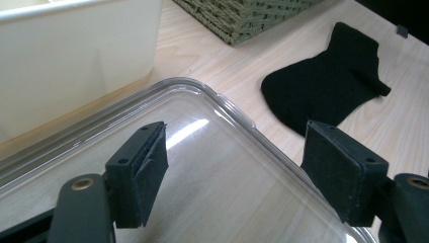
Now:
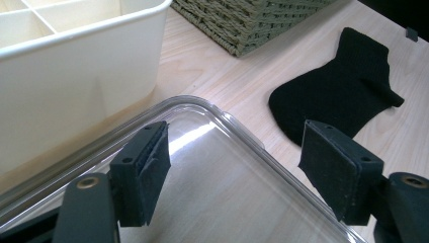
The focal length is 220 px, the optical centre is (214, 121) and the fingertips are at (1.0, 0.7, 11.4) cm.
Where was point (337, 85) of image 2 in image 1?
[328, 74]
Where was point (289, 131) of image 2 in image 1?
[280, 113]
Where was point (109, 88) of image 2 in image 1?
[109, 63]
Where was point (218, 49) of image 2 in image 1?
[213, 37]
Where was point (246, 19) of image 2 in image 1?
[240, 7]
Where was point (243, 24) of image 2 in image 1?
[237, 12]
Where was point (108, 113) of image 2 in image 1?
[108, 90]
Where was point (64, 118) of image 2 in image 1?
[65, 89]
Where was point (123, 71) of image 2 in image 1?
[123, 47]
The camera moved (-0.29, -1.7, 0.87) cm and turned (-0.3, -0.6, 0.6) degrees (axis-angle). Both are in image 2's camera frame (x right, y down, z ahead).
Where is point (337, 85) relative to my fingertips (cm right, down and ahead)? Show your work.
Match in image 1: (328, 74)
Lens distortion: small
Corrected for the turn = (328, 74) rotated by (0.3, 0.6, -0.6) degrees = (331, 71)
Shift in y = 71 - 85 = -14 px
Pixels from centre = 71 - 121 = -50 px
Depth = (focal length × move down - pixels from centre × move ahead) / shift = (220 × (-1.7) - (-50) × 0.87) / (-14) = (-374 - (-43.5)) / (-14) = -330.5 / (-14) = 23.6 cm
Right of the camera = (x - centre x) × depth / focal length = (337 - 214) × 23.6 / 220 = 13.2 cm
Down from the camera = (y - centre y) × depth / focal length = (85 - 121) × 23.6 / 220 = -3.9 cm
Offset = (right, down, depth) - fingertips = (13.2, -3.9, 23.6) - (1.0, 0.7, 11.4) = (12.2, -4.6, 12.2) cm
Between the fingers? no
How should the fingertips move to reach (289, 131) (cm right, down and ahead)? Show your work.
Match in image 1: (280, 113)
Lens distortion: small
Corrected for the turn = (280, 113) rotated by (0.3, 0.6, -0.6) degrees = (282, 111)
Shift in y = 111 - 131 = -20 px
Pixels from centre = 111 - 121 = -10 px
Depth = (focal length × move down - pixels from centre × move ahead) / shift = (220 × (-1.7) - (-10) × 0.87) / (-20) = (-374 - (-8.7)) / (-20) = -365.3 / (-20) = 18.3 cm
Right of the camera = (x - centre x) × depth / focal length = (289 - 214) × 18.3 / 220 = 6.2 cm
Down from the camera = (y - centre y) × depth / focal length = (131 - 121) × 18.3 / 220 = 0.8 cm
Offset = (right, down, depth) - fingertips = (6.2, 0.8, 18.3) - (1.0, 0.7, 11.4) = (5.2, 0.1, 6.9) cm
Between the fingers? no
